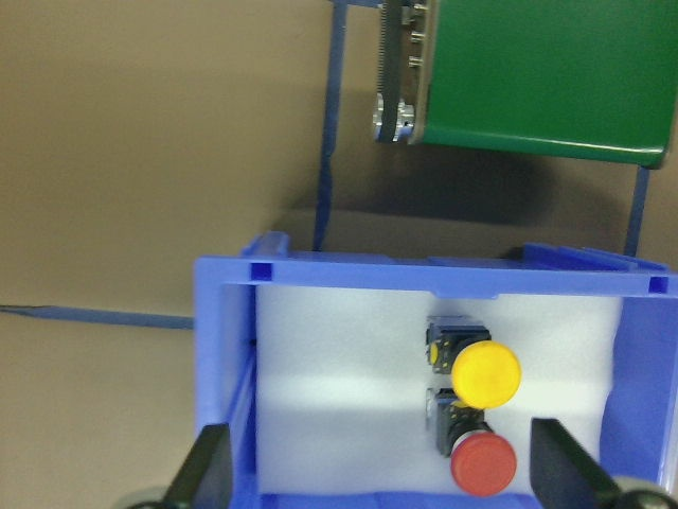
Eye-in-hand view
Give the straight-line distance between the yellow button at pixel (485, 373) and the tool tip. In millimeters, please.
Something like 127 mm.

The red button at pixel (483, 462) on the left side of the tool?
no

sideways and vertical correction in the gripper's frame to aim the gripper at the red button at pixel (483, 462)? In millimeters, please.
Shift 67 mm to the right and 68 mm down.

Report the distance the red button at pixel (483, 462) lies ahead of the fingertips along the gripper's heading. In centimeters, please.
Close to 10.9 cm.

